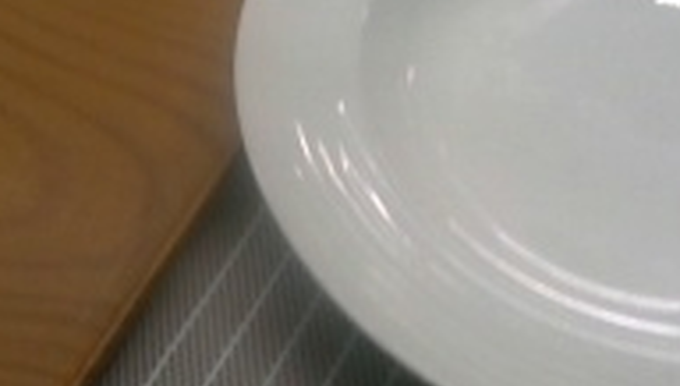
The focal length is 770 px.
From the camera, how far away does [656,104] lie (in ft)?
0.695

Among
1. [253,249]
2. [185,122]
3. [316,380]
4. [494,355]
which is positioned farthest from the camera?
[185,122]

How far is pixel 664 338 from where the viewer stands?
0.572 ft

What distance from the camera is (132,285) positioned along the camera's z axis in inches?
7.53

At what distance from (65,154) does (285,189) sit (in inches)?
3.18

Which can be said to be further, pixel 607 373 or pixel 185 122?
pixel 185 122

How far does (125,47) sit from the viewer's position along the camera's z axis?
237mm

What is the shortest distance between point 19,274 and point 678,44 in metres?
0.188

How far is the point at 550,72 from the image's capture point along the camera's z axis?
21.8 centimetres

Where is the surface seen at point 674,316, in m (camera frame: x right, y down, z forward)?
(0.076, 0.029, 0.179)

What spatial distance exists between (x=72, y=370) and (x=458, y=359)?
0.093 metres

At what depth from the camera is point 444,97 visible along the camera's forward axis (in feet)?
0.695

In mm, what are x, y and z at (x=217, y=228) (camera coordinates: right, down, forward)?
(-33, 10, 203)

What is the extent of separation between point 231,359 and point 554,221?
0.085 metres

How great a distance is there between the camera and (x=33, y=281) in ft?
0.634

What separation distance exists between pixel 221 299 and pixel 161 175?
0.137 feet

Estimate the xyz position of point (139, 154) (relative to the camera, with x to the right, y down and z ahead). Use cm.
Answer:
(-5.7, -1.1, 21.5)

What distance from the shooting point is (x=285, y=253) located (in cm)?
19.9

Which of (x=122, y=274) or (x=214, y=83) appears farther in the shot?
(x=214, y=83)

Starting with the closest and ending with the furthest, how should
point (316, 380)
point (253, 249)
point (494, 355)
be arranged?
1. point (494, 355)
2. point (316, 380)
3. point (253, 249)

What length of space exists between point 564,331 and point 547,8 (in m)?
0.102

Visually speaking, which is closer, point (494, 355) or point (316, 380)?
point (494, 355)

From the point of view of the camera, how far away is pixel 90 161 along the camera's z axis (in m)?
0.214
